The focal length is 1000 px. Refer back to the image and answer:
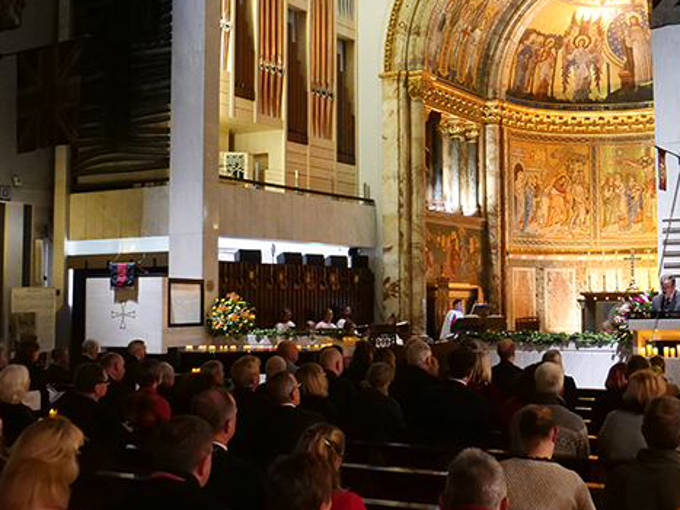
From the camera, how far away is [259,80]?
18344 millimetres

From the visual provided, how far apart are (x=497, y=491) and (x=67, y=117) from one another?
1159cm

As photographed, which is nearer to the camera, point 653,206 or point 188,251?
point 188,251

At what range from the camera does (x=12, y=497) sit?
124 inches

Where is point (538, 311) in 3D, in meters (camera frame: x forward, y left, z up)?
(23.03, -4.61, -1.30)

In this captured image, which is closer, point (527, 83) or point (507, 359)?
point (507, 359)

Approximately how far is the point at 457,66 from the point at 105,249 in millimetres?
8736

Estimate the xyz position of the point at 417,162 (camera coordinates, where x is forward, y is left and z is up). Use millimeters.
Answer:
(19980, -1554, 1854)

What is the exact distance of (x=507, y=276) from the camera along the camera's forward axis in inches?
887

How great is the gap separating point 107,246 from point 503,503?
14977 millimetres

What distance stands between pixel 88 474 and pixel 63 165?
13490 millimetres

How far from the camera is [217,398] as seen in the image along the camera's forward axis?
407 cm

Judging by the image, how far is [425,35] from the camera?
2002cm

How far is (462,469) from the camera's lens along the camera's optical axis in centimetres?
286

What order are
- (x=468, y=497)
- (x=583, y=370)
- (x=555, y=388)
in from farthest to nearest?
1. (x=583, y=370)
2. (x=555, y=388)
3. (x=468, y=497)

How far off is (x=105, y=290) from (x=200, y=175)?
2.31 m

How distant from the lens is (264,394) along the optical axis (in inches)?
247

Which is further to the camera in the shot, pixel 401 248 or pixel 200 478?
pixel 401 248

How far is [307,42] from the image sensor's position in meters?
19.5

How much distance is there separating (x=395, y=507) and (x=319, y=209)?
1469cm

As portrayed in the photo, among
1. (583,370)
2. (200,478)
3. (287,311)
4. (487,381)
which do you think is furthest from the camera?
(287,311)

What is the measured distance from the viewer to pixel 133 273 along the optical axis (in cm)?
1472

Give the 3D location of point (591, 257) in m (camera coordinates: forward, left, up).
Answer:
(23.39, -5.98, -0.05)
